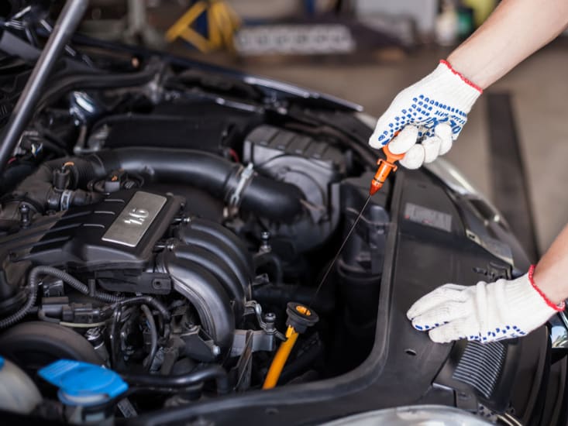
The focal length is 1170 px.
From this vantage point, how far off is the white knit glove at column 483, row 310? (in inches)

Depth: 59.4in.

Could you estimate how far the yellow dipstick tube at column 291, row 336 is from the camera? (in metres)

I'd estimate 1.564m.

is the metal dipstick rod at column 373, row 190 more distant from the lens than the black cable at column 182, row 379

Yes.

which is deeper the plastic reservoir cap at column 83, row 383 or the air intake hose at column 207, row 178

The farther one is the air intake hose.

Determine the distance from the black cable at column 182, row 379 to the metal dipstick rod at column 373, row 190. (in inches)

Somewhere around 17.0in.

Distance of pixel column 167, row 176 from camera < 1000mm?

No.

